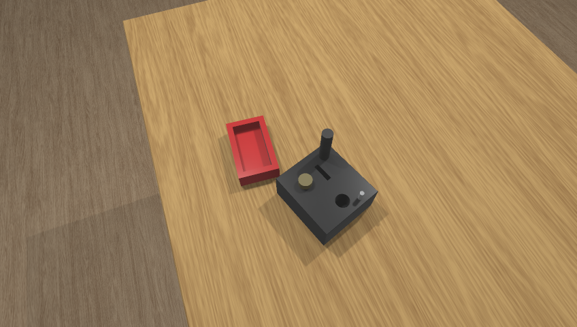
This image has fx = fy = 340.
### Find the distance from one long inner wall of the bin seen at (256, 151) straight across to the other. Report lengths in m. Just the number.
0.041

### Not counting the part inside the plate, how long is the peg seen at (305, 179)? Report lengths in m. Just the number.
0.010

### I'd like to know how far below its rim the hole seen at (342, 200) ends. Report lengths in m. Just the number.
0.020

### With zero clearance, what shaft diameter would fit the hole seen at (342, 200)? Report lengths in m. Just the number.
0.019

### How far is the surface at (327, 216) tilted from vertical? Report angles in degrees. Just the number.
90

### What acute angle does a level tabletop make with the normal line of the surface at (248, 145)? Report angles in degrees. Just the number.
90

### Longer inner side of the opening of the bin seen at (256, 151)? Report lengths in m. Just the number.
0.079

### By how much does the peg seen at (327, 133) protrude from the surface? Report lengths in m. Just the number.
0.053

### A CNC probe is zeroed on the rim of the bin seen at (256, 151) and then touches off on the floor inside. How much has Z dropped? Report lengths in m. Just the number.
0.016

